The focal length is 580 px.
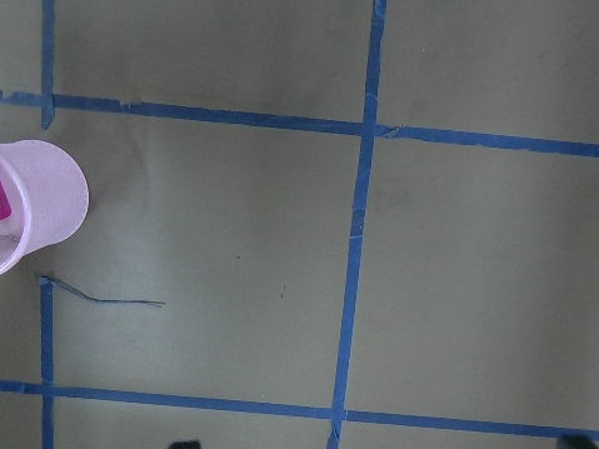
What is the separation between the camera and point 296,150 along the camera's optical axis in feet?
1.490

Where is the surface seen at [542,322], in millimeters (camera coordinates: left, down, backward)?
(-200, 80, -468)

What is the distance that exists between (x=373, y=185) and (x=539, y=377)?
0.707ft

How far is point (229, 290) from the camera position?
0.477 metres

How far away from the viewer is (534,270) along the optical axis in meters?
0.461

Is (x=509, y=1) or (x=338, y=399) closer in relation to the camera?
(x=509, y=1)

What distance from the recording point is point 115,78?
1.483 feet

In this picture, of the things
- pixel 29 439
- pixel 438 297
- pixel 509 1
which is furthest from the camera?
pixel 29 439

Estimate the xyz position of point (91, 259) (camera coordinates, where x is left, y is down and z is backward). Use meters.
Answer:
(0.167, 0.028, -0.478)

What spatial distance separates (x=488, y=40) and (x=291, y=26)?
147 mm

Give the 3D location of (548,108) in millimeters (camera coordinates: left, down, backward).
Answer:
(-190, -89, -438)

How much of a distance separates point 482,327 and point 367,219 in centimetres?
13.2

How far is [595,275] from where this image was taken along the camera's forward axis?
459 millimetres

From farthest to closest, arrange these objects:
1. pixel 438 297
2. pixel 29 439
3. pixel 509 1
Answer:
pixel 29 439 → pixel 438 297 → pixel 509 1

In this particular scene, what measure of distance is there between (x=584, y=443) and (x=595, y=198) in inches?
14.35

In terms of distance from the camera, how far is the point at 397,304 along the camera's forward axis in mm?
472

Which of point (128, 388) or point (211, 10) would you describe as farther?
point (128, 388)

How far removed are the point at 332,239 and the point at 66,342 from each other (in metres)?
0.237

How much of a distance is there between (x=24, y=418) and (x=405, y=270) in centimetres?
34.8

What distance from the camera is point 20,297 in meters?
0.487

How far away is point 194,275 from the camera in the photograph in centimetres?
47.6

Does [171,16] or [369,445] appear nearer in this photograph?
[171,16]

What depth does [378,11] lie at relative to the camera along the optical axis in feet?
1.420
